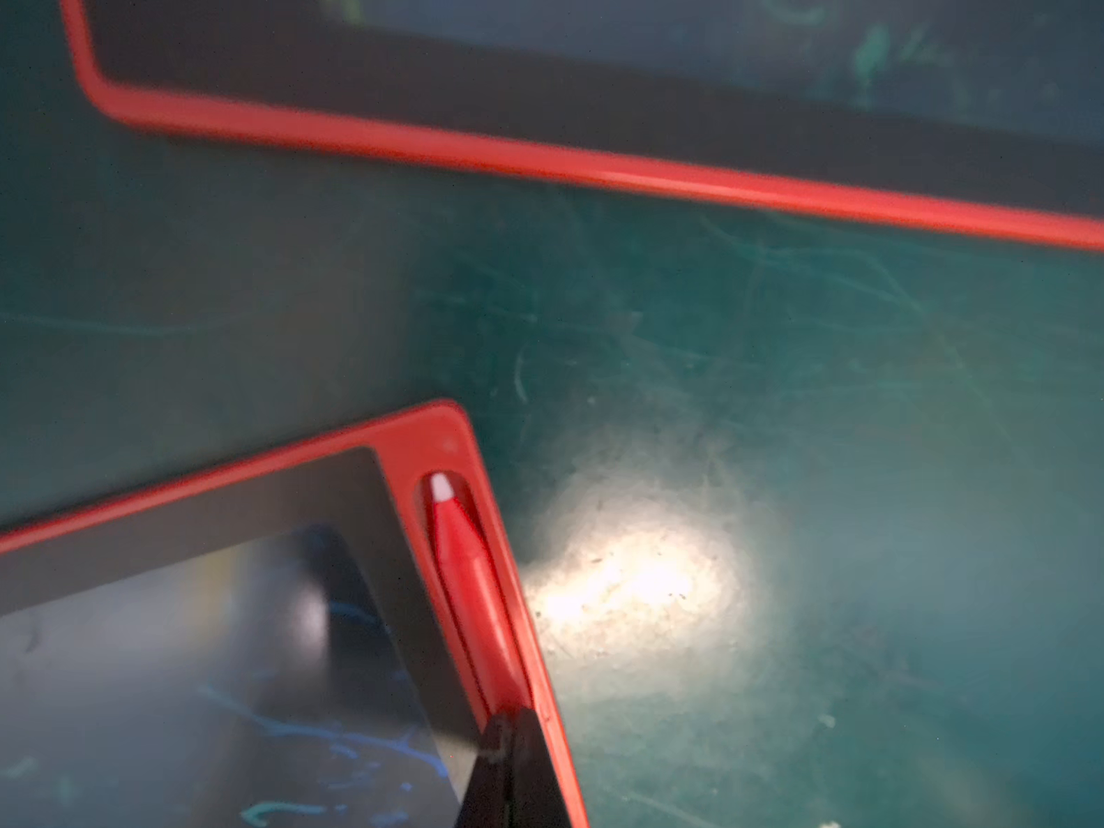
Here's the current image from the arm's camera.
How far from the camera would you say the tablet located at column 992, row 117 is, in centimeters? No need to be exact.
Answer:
7
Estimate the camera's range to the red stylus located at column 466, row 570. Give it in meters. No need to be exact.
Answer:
0.08
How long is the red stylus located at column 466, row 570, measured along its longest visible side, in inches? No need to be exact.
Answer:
2
